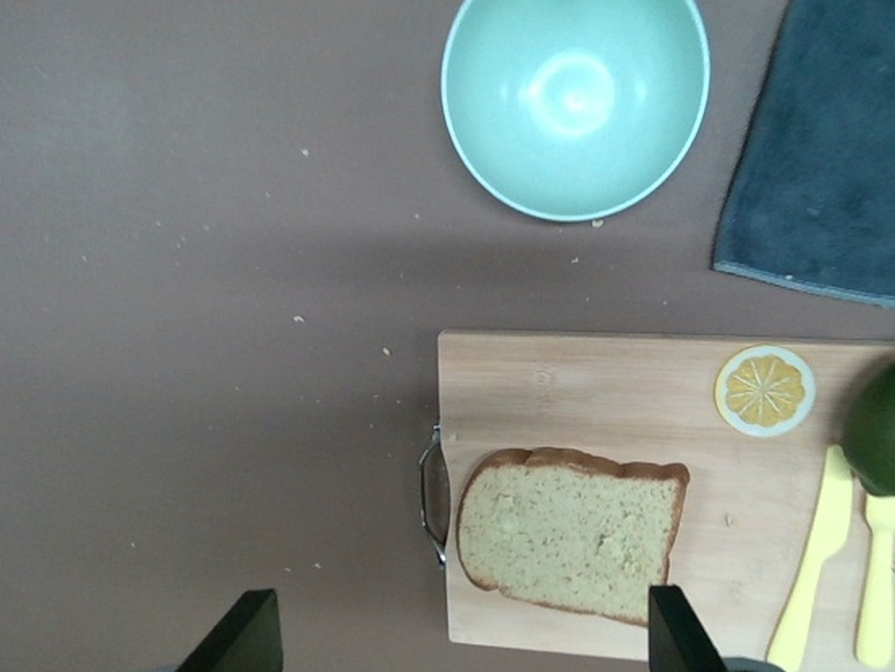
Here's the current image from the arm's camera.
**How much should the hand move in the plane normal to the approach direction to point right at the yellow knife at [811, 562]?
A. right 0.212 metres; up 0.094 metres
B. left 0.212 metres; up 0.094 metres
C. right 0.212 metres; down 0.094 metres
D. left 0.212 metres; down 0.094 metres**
C

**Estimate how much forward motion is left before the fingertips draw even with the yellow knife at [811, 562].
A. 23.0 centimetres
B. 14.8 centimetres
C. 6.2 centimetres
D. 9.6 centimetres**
A

